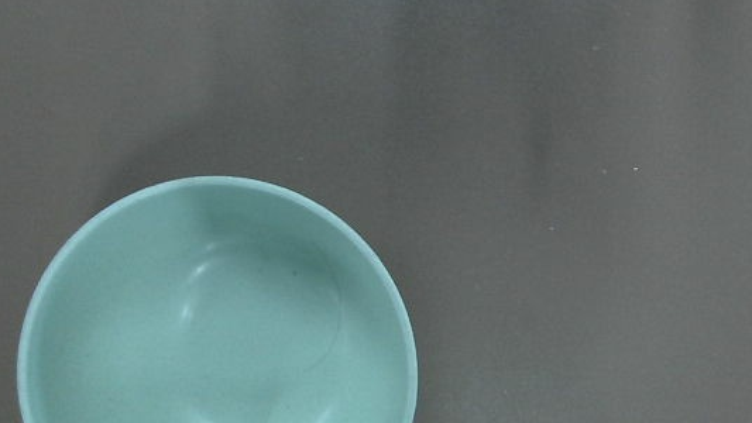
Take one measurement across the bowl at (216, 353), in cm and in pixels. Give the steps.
Actual span ≈ 13.3 cm
Edge pixels: (19, 356), (415, 356)
Span in the image = 415 - 19 = 396 px
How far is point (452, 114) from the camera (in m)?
0.27
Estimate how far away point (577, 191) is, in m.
0.27
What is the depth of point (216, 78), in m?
0.27
